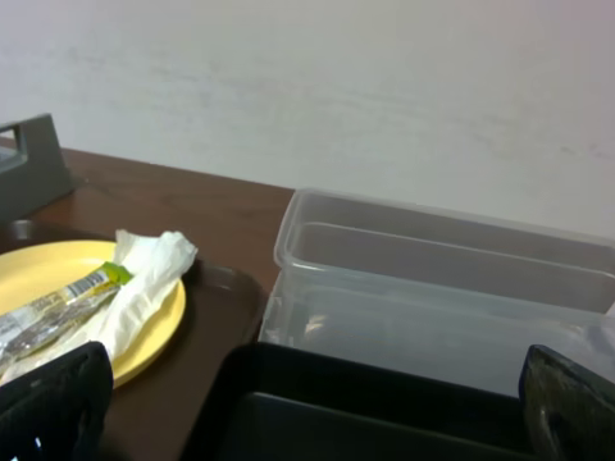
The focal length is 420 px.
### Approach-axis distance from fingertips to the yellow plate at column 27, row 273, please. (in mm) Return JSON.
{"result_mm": 240}

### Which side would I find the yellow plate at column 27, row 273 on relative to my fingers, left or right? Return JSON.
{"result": "left"}

